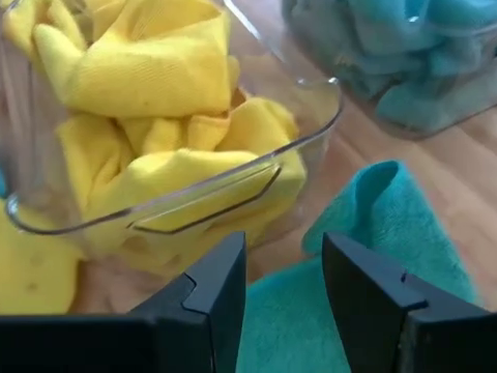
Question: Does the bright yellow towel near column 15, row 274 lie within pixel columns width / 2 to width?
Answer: no

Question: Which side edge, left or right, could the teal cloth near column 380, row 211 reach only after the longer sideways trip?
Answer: left

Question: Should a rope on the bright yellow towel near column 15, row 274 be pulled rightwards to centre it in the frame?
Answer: yes

